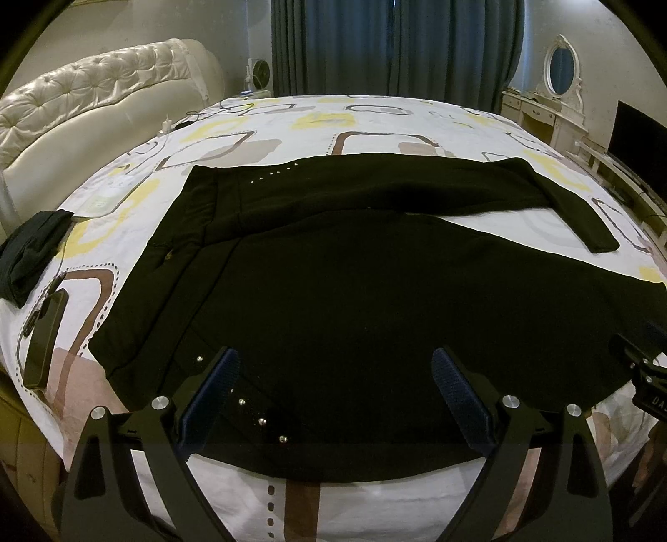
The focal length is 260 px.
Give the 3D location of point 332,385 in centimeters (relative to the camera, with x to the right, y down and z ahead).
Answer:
(-0.2, 6.4, 14.4)

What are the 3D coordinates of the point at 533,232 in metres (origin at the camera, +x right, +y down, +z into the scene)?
(0.278, -0.066, 0.276)

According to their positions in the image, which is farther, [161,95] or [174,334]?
[161,95]

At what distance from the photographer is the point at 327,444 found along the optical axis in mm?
119

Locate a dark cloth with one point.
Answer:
(29, 254)

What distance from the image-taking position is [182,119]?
35.99 inches

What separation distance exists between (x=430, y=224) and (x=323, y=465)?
241mm

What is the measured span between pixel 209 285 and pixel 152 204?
0.29m

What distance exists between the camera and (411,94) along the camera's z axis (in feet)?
7.43

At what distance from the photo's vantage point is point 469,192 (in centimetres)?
30.3

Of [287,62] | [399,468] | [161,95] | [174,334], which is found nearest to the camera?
[399,468]

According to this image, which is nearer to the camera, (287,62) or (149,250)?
(149,250)

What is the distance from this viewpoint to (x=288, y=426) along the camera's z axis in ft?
0.41

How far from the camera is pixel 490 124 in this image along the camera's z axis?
87.3cm

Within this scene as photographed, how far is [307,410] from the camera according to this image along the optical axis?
133 mm

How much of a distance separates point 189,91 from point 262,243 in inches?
55.87

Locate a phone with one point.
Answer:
(46, 338)

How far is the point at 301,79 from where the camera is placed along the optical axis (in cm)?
224.7

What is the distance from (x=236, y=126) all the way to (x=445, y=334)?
88.1 cm

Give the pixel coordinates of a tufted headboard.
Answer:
(84, 104)

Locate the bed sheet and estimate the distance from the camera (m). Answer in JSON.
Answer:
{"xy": [375, 125], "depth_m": 0.613}
